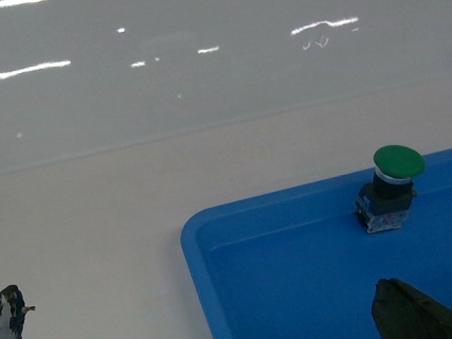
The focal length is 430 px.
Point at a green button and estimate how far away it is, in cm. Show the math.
Pixel: (399, 162)
Edge pixels: (375, 162), (425, 162)
Span in pixels = 425 - 375 = 50 px
Actual span ≈ 3.8 cm
Distance from the camera = focal length * actual span / span in pixels = 430 * 3.8 / 50 = 32.7 cm
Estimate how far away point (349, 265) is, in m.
0.361
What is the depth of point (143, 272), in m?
0.380
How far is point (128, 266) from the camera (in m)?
0.388
